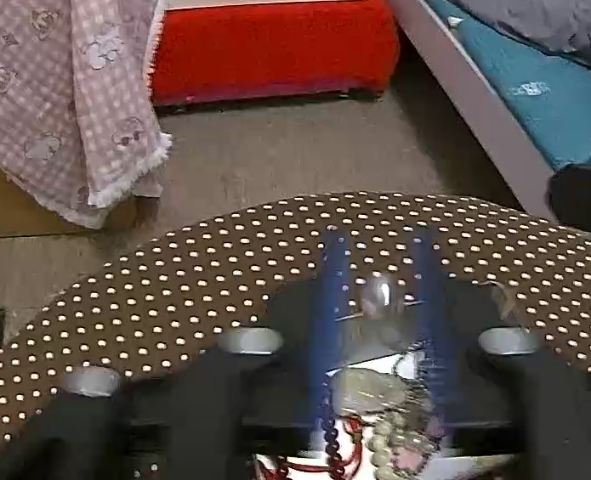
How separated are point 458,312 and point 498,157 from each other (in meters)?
1.048

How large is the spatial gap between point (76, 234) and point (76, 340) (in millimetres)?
975

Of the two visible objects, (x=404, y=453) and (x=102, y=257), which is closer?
(x=404, y=453)

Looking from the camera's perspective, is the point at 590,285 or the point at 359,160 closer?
the point at 590,285

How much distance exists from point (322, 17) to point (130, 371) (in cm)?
121.0

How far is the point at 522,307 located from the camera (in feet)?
1.079

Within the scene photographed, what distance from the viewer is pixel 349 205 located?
381mm

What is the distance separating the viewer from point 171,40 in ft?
4.125

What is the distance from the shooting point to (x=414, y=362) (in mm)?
303

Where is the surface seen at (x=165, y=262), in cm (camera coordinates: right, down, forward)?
(-8.6, 1.7, 34.4)

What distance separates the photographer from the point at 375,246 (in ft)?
1.174

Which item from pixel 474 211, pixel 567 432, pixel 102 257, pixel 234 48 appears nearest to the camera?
pixel 567 432

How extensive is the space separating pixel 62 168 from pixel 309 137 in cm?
72.9

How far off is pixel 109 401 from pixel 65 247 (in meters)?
1.215

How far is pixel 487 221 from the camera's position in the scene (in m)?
0.372

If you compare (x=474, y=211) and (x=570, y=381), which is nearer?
(x=570, y=381)

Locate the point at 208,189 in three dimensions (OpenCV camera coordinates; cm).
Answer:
(-22.0, -12.4, 132.3)

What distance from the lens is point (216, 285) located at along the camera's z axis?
1.102 feet

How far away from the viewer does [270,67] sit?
4.557 ft

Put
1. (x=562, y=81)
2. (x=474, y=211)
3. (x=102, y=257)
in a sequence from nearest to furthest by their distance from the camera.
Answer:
(x=474, y=211) → (x=562, y=81) → (x=102, y=257)

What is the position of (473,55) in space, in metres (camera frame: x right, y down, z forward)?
(0.395, -0.405, 1.070)

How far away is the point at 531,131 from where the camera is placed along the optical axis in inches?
35.62

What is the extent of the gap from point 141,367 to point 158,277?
0.065 meters
